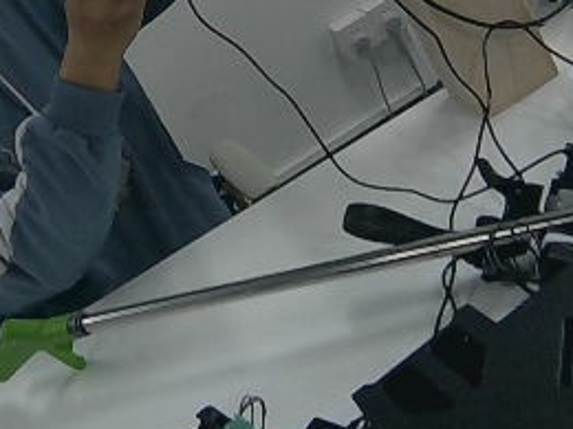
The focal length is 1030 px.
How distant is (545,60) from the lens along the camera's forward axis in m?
1.070

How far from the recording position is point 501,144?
1.035m

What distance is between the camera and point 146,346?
42.30 inches

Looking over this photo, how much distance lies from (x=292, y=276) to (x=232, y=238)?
0.241 metres

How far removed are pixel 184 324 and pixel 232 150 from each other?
1.829 feet

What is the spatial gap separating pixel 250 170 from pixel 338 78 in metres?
1.055

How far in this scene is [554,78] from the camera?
108.2cm

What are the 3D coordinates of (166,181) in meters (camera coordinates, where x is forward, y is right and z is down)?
(1.372, -0.161, -0.044)

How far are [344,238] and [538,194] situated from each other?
232mm

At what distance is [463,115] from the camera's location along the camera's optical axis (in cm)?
110.7

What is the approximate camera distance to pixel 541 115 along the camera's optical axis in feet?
3.416

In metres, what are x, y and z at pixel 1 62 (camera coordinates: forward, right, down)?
(1.184, -0.338, -0.179)

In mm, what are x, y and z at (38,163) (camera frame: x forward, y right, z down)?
(1021, -250, -50)

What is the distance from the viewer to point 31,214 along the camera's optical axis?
1.031 meters

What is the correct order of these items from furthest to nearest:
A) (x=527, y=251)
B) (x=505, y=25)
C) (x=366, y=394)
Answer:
(x=505, y=25)
(x=527, y=251)
(x=366, y=394)

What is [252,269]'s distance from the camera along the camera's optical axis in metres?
1.084

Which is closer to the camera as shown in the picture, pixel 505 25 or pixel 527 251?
pixel 527 251

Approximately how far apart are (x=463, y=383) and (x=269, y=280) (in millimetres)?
314

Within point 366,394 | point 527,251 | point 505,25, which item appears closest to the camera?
point 366,394

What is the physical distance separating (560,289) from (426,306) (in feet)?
0.835

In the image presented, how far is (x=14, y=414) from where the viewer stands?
43.22 inches
